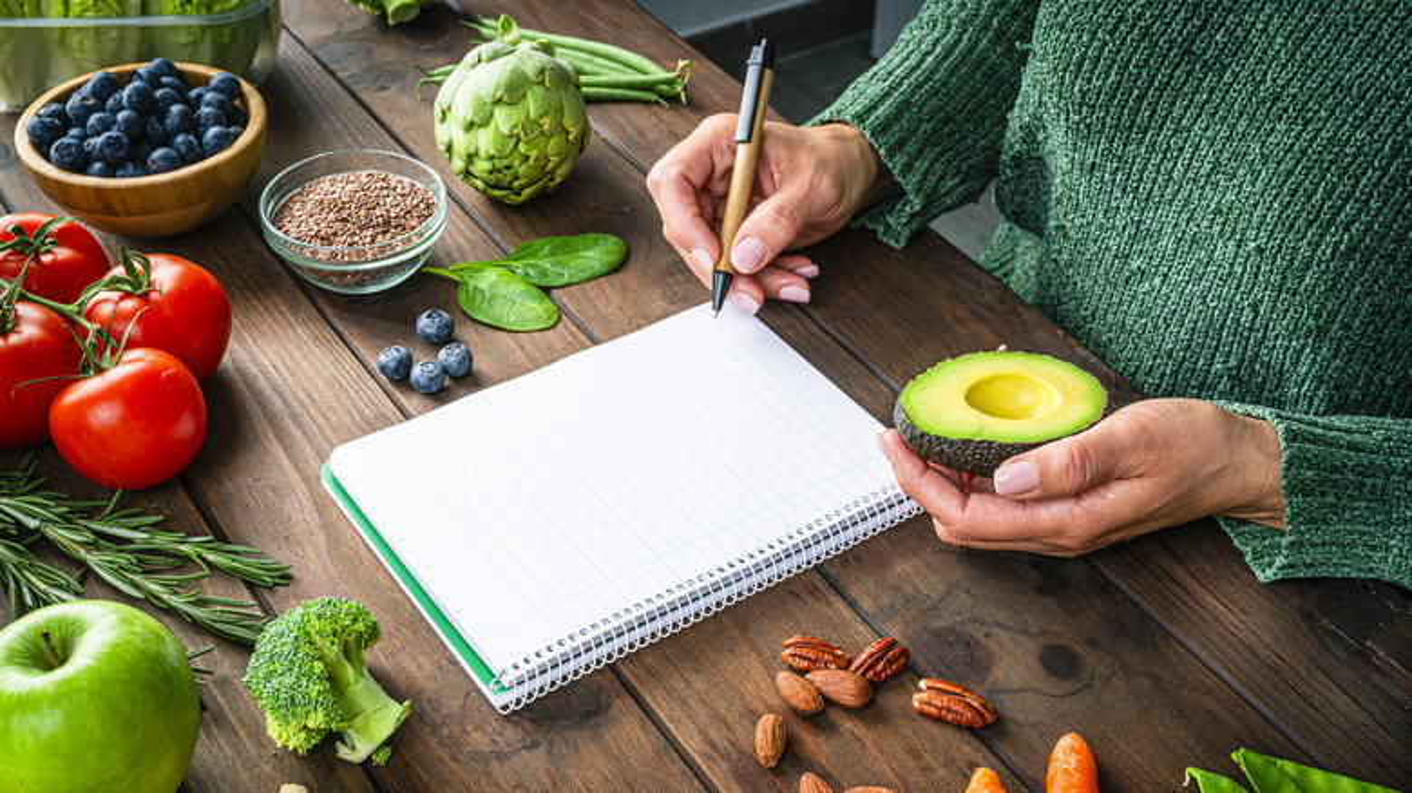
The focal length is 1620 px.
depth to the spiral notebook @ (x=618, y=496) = 63.6 cm
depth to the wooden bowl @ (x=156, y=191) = 72.8 cm
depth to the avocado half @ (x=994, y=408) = 64.6 cm
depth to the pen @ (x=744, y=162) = 72.8 cm
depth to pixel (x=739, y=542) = 62.0 cm
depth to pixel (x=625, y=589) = 60.1 cm
